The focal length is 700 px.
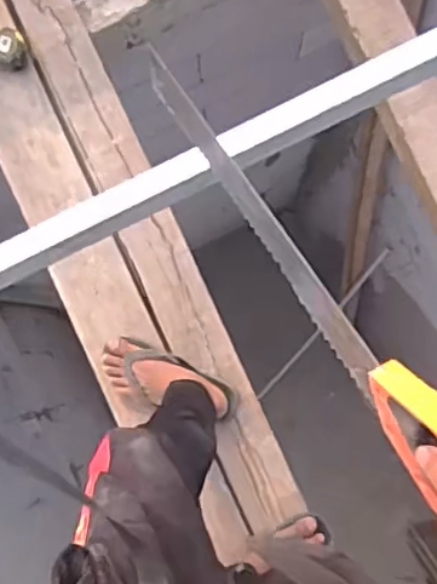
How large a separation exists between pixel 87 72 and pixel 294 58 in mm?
602

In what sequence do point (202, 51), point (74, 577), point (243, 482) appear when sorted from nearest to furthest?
point (74, 577) → point (243, 482) → point (202, 51)

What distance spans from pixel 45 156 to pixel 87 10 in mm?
376

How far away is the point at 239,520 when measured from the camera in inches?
53.36

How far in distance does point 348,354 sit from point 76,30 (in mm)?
1145

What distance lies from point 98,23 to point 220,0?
30.3cm

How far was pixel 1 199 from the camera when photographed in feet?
5.79

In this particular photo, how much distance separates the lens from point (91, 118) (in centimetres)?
146.1

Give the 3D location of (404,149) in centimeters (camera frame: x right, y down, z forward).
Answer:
(37.9, -29.1, 147.4)

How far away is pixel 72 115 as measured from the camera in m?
1.43

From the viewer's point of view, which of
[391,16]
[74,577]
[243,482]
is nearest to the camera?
[74,577]

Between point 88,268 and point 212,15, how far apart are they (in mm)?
702

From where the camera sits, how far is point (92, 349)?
138.9 centimetres

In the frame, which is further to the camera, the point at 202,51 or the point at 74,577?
the point at 202,51

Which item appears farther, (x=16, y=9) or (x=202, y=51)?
(x=202, y=51)

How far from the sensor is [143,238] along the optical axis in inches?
54.57

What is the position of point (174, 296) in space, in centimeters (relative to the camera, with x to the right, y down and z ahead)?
(-9.0, 0.9, 139.0)

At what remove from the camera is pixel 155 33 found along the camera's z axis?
1.60 meters

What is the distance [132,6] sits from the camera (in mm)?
1564

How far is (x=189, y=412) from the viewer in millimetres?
1126

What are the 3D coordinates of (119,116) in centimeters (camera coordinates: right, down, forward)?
(-21.7, -37.5, 150.9)

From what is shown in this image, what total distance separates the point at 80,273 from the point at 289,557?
90.3 centimetres
